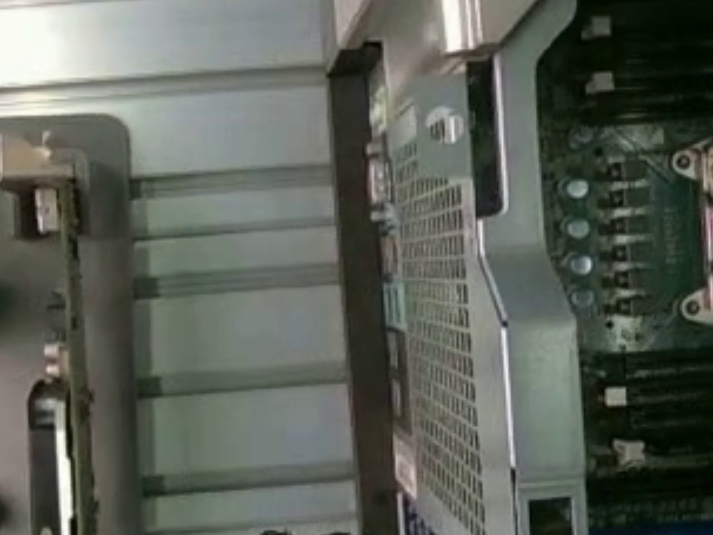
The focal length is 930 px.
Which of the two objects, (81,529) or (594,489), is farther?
(594,489)

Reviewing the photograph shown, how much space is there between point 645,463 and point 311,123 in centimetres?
18.3

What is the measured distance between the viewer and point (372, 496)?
357 millimetres

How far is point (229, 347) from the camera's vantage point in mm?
367

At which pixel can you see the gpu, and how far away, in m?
(69, 392), 0.285 m

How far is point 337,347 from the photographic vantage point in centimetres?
37.2

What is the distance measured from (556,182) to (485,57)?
14.8 centimetres

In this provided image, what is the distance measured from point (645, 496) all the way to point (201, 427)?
17.4 cm

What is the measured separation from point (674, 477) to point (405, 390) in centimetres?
11.9

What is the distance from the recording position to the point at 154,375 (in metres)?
0.364

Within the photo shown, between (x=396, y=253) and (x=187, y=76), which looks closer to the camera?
(x=396, y=253)

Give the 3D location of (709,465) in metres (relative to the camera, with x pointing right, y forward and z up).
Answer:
(0.135, 0.373, -0.077)

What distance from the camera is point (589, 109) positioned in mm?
363

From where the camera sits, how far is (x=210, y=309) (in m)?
0.366

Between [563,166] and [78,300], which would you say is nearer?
[78,300]

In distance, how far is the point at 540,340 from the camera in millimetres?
208

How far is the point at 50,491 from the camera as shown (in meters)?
0.279

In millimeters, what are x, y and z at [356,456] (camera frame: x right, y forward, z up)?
(-1, 356, -72)
